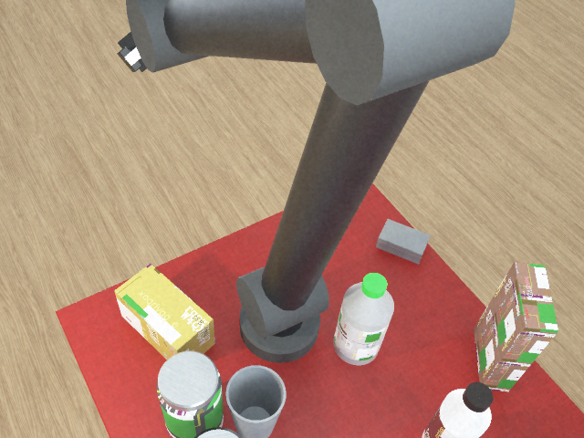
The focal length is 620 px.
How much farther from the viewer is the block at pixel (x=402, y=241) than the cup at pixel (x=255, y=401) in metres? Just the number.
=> 0.171
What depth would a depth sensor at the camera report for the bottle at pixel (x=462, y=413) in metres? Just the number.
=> 0.708
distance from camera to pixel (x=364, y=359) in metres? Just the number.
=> 0.865
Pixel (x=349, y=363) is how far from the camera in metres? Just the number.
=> 0.879
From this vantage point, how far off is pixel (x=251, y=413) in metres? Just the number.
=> 0.821
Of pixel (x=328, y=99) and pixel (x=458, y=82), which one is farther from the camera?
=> pixel (x=458, y=82)
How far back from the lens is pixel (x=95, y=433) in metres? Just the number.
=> 1.697
